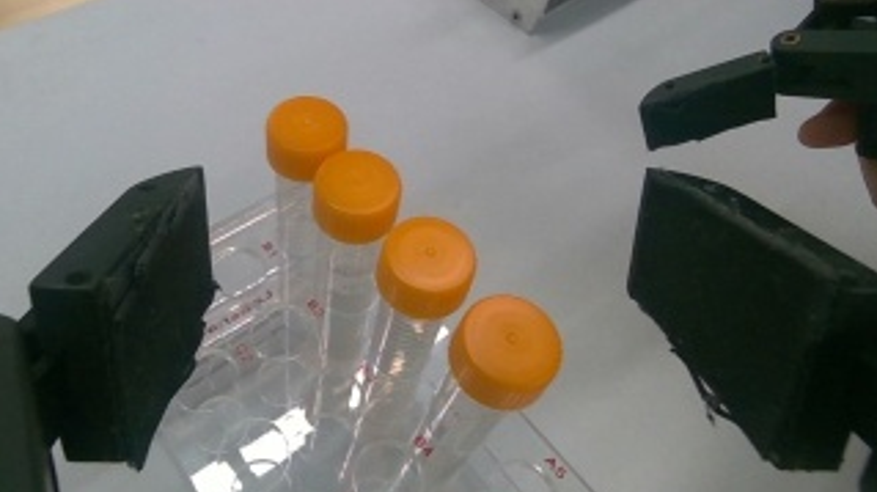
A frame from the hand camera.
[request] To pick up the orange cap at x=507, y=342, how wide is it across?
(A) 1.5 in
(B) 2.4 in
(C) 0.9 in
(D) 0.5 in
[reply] (C) 0.9 in
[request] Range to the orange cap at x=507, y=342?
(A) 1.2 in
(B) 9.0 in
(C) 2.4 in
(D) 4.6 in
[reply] (D) 4.6 in
